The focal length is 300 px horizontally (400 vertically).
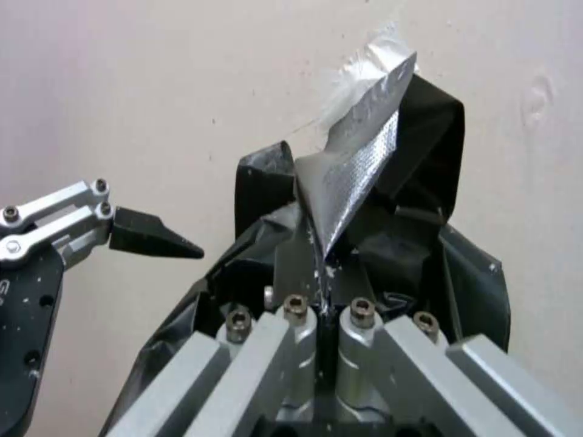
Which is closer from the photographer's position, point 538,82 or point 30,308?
point 30,308

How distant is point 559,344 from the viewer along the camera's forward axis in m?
0.244

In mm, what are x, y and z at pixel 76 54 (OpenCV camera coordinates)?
(-403, -234, 551)

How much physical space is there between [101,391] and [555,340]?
71.5 centimetres

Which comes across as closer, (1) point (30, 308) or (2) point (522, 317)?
(1) point (30, 308)

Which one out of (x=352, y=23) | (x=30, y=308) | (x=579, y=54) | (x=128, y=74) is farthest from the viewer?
(x=128, y=74)

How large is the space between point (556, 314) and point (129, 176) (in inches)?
22.40

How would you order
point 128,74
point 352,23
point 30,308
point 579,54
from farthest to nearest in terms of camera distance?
point 128,74 > point 352,23 > point 579,54 > point 30,308

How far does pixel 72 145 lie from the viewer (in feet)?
1.889

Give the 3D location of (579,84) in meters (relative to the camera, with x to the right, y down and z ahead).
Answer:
(0.223, -0.079, 0.224)

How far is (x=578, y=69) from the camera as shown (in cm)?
22.5

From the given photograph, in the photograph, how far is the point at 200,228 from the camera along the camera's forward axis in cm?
42.8

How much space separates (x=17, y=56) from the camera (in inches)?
25.66

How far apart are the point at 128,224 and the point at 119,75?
411 millimetres

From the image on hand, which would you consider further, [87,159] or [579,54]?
[87,159]

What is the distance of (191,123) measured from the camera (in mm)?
420

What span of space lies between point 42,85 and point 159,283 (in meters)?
0.444

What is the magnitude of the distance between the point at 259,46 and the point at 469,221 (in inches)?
10.91

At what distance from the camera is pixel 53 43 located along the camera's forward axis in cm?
58.7

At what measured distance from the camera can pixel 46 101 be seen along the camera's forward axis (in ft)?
2.002

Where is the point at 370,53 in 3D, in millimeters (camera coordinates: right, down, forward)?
(82, -128, 300)

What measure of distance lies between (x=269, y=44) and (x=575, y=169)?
0.310 meters

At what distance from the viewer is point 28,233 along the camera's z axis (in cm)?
14.6
